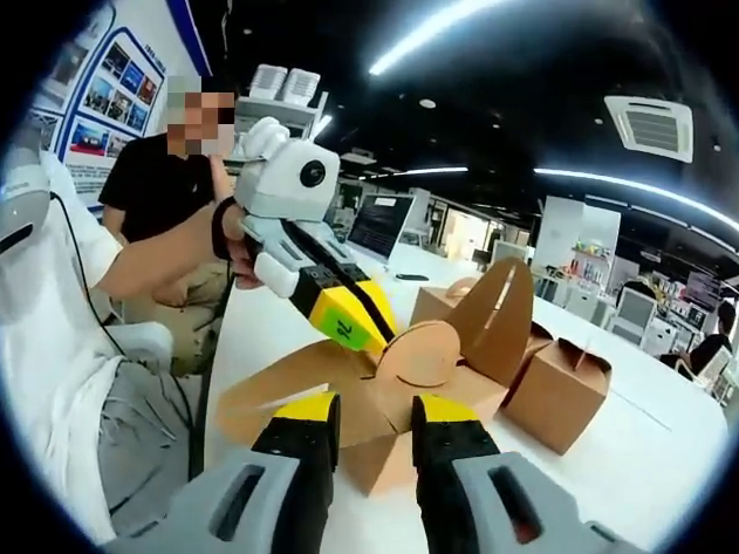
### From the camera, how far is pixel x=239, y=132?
70.2 in.

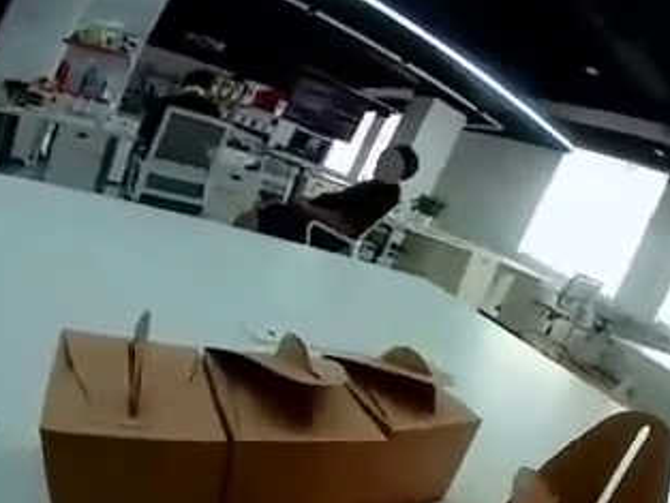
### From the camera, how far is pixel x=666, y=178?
152.5 in.

